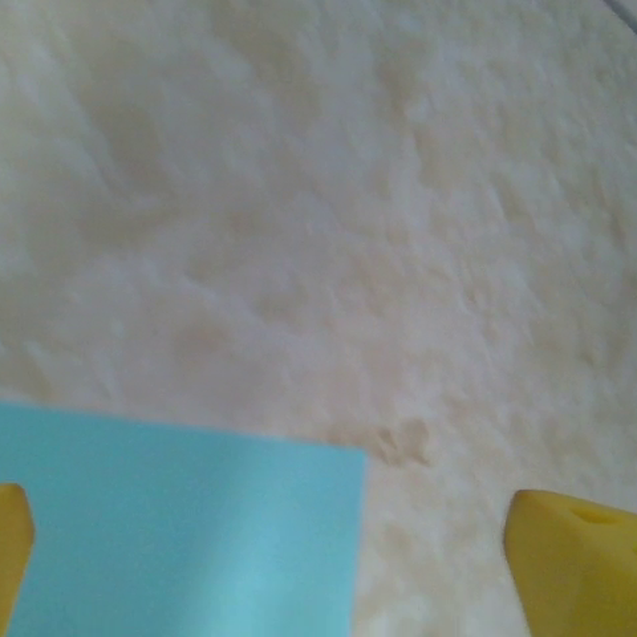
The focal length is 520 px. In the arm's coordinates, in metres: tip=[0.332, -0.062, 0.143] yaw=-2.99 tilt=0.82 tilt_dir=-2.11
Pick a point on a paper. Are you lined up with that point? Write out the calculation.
Paper: at (179, 531)
Where the gripper would land if it went straight down: (75, 451)
Gap right in the image ≈ 0.045 m
Gap up in the image ≈ -0.035 m
Image right, in the arm's axes = (cos(yaw), sin(yaw)) = (cos(-2.99), sin(-2.99)) = (-0.989, -0.151)
Image up, in the arm's axes = (-sin(yaw), cos(yaw)) = (0.151, -0.989)
Move = gap right * image right + gap up * image up = 0.045 * (-0.989, -0.151) + (-0.035) * (0.151, -0.989) = (-0.050, 0.028) m
New position = tip + move = (0.332, -0.062) + (-0.050, 0.028) = (0.282, -0.034) m
Distance to move = sqrt((-0.050)^2 + 0.028^2) = 0.057 m
Lined up (within 0.02 m)? 0.057 >= 0.02, so no
